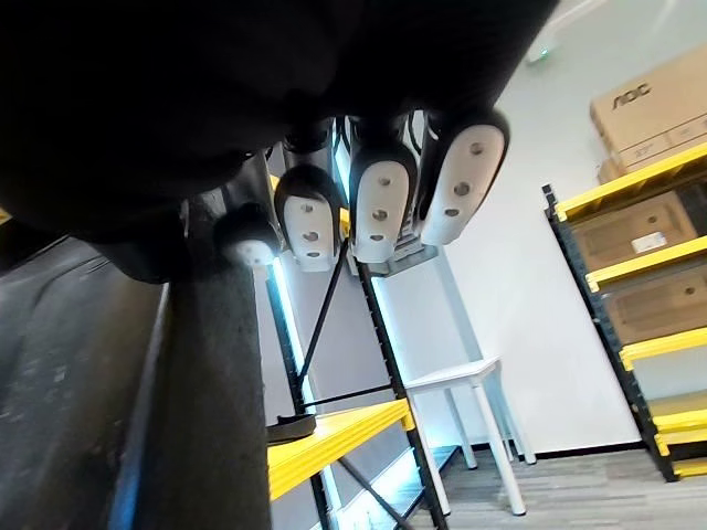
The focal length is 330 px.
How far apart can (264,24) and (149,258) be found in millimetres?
67

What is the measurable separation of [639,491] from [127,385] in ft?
6.692

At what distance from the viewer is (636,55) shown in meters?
1.695

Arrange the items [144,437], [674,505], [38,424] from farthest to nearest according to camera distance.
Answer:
1. [674,505]
2. [38,424]
3. [144,437]

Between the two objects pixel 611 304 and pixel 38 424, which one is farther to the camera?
pixel 611 304

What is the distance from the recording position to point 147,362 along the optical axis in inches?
3.27

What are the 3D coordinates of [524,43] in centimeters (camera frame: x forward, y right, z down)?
(5.3, 2.9, -3.7)

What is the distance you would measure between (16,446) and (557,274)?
2209 mm

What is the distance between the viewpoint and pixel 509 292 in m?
2.009

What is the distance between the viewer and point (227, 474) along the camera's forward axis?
3.53 inches

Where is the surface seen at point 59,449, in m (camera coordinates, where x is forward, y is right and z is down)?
(0.131, -0.113, 0.069)

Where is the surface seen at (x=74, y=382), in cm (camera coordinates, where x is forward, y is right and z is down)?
(15.5, -12.5, 5.0)

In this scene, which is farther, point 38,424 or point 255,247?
point 38,424

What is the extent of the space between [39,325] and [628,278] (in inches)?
82.15

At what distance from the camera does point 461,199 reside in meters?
0.093

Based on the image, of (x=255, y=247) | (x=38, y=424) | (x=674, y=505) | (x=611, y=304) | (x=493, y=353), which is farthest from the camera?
(x=493, y=353)

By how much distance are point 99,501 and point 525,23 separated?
0.158 meters

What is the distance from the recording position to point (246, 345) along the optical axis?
109mm

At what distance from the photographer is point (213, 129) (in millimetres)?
56

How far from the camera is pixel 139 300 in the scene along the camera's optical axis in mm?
153

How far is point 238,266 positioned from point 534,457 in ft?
7.658

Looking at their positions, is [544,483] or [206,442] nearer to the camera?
[206,442]

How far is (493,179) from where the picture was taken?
92 mm
